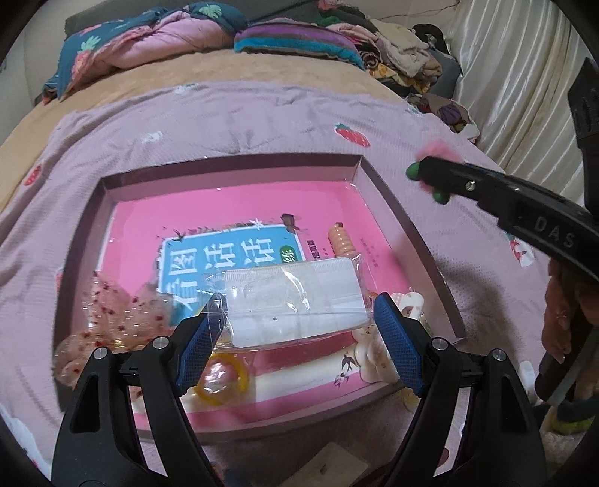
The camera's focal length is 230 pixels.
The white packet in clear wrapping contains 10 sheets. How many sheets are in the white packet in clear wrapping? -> 10 sheets
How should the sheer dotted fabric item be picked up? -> Gently, by gathering the soft fabric
I need to know: is the shallow box tray at <232, 165> nearer the camera than the point at <225, 382> is? -> no
From the point at <341, 240>, how far is the point at <299, 303>? In millimeters, please. -> about 103 mm
Not the pixel distance, the real one: how far is the shallow box tray at <232, 165> from the sheer dotted bow at <109, 311>? In millimeters, please. -> about 178 mm
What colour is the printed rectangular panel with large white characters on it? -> The panel is blue.
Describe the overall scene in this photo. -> A shallow box with a pink interior sits on a bed covered with a pale lilac sheet, holding several small items. A black gripper in the foreground holds a white packet in clear wrapping over the box, and a hand holds another black device on the right. Folded bedding and a pile of clothes are in the background.
